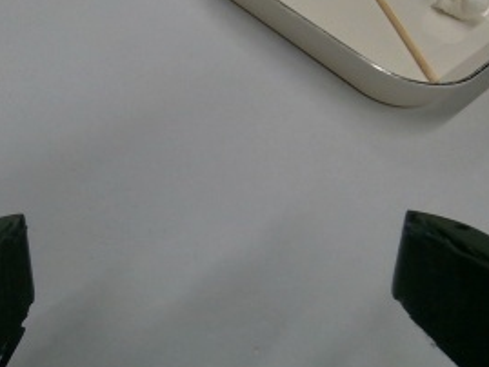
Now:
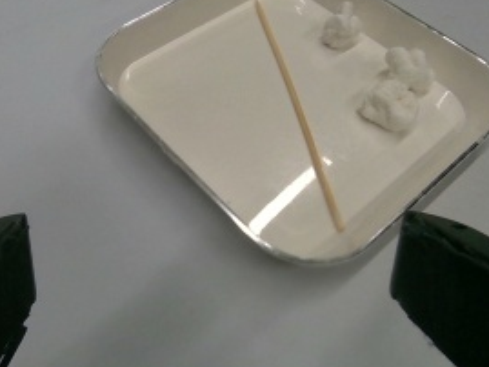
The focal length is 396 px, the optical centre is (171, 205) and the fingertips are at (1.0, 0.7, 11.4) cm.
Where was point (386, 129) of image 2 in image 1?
[459, 19]
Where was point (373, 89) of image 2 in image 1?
out of view
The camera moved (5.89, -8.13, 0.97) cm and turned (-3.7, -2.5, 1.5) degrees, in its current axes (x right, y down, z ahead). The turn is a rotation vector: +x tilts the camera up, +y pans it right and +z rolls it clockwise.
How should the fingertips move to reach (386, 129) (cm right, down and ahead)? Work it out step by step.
Same point in image 1: (459, 19)
Lens distortion: small
Without the rotation = (459, 19) rotated by (3.7, 2.5, -1.5) degrees = (491, -29)
Shift in y = -29 − 129 = -158 px
Pixels from centre = -29 − 205 = -234 px
Depth = (focal length × move down − pixels from centre × move ahead) / shift = (396 × (-8.13) − (-234) × 0.97) / (-158) = (-3219.48 − (-226.98)) / (-158) = -2992.5 / (-158) = 18.9 cm
Right of the camera = (x − centre x) × depth / focal length = (386 − 171) × 18.9 / 396 = 10.3 cm
Down from the camera = (y − centre y) × depth / focal length = (129 − 205) × 18.9 / 396 = -3.6 cm
From the fingertips = (right, down, depth) − fingertips = (10.3, -3.6, 18.9) − (1.0, 0.7, 11.4) = (9.3, -4.3, 7.5) cm
Between the fingers? no
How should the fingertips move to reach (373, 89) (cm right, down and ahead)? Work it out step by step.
Same point in image 1: out of view, so can't triangulate
Depth ≈ 18.4 cm
Right of the camera = (x − centre x) × depth / focal length = (373 − 171) × 18.4 / 396 = 9.4 cm
Down from the camera = (y − centre y) × depth / focal length = (89 − 205) × 18.4 / 396 = -5.4 cm
From the fingertips = (right, down, depth) − fingertips = (9.4, -5.4, 18.4) − (1.0, 0.7, 11.4) = (8.4, -6.1, 7.0) cm
Between the fingers? no
